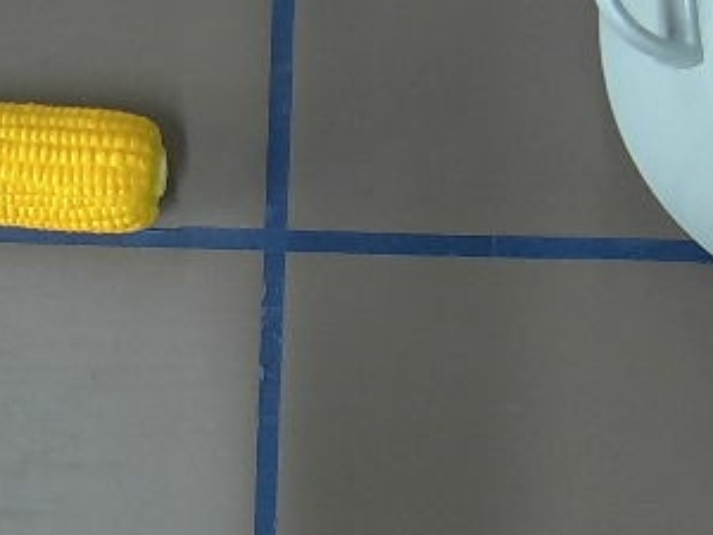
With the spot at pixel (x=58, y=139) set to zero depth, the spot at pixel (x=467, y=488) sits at 6.9 centimetres.
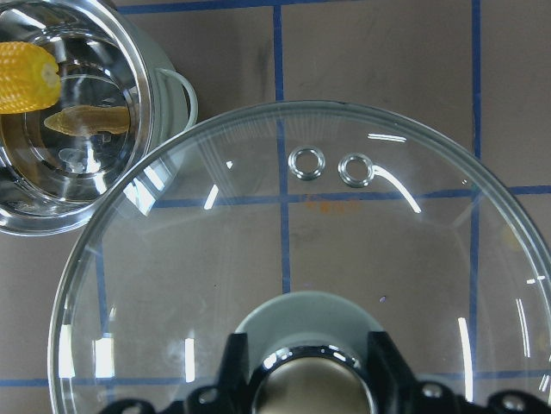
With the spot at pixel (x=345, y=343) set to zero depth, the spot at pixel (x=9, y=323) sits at 37.6 centimetres.
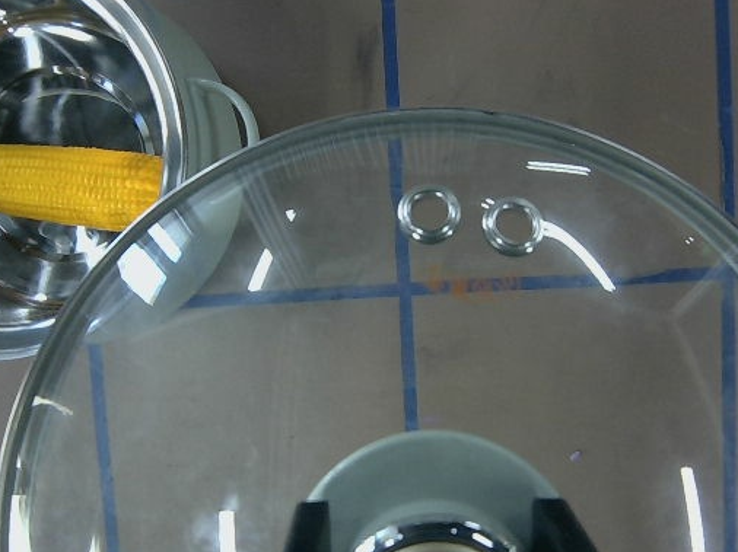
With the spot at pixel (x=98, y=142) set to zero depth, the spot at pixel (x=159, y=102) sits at -9.7 centimetres.
